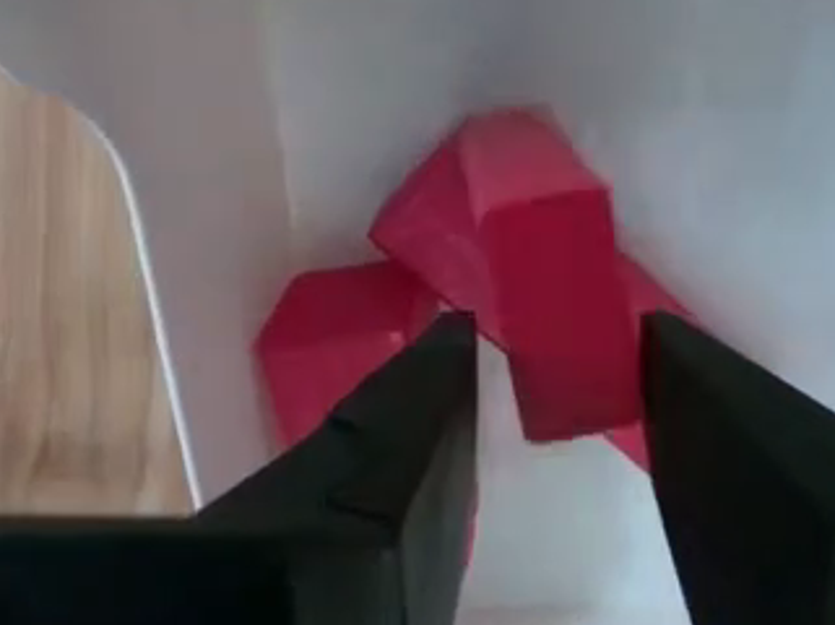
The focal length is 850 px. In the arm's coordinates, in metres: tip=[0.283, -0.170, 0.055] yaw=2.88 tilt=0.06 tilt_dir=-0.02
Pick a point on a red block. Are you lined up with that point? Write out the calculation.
Red block: at (547, 264)
Spot straight below the gripper: (572, 355)
Error right in the picture ≈ -0.004 m
Error up in the picture ≈ 0.014 m
Picture right, in the arm's axes = (cos(yaw), sin(yaw)) = (cos(2.88), sin(2.88)) = (-0.966, 0.259)
Picture up, in the arm's axes = (-sin(yaw), cos(yaw)) = (-0.259, -0.966)
Move = error right × picture right + error up × picture up = -0.004 × (-0.966, 0.259) + 0.014 × (-0.259, -0.966) = (0.000, -0.015) m
New position = tip + move = (0.283, -0.170) + (0.000, -0.015) = (0.283, -0.185) m
Distance to move = √(0.000² + (-0.015)²) = 0.015 m
Lined up (within 0.02 m)? 0.015 < 0.02, so yes
